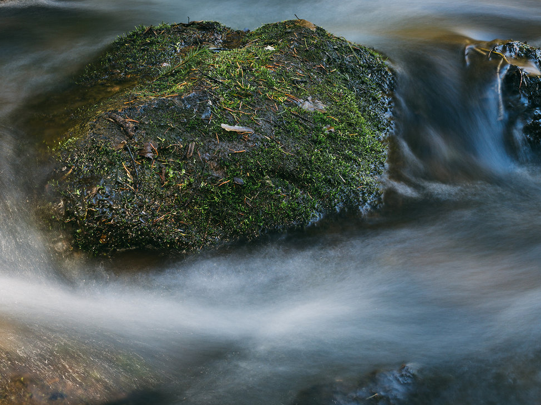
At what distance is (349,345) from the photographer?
125 inches

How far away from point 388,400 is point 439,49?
4843mm

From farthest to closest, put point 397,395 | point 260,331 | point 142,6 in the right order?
point 142,6 > point 260,331 > point 397,395

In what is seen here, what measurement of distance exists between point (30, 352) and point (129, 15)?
5.42 meters

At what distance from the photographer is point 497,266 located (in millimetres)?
3833

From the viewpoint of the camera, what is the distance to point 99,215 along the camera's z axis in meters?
3.43

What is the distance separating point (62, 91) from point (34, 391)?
123 inches

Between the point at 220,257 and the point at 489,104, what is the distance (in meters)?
3.87

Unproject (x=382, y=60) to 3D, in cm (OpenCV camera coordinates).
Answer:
(133, -171, 525)

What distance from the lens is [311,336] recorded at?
127 inches

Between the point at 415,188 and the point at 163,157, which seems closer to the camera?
the point at 163,157

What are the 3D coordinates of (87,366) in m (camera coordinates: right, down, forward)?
(-1.17, 1.05, 2.87)

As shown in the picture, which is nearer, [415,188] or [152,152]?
[152,152]

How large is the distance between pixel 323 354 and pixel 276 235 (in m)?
1.09

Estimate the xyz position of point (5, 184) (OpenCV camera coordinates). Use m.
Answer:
(-2.20, -0.15, 3.74)

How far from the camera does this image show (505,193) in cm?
472

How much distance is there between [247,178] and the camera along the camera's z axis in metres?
3.65

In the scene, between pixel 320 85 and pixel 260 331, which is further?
pixel 320 85

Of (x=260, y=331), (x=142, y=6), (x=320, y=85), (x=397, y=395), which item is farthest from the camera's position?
(x=142, y=6)

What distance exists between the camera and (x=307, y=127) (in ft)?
13.1

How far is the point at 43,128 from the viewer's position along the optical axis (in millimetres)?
4125

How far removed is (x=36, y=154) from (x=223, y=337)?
88.2 inches

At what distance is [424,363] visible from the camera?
9.74 ft
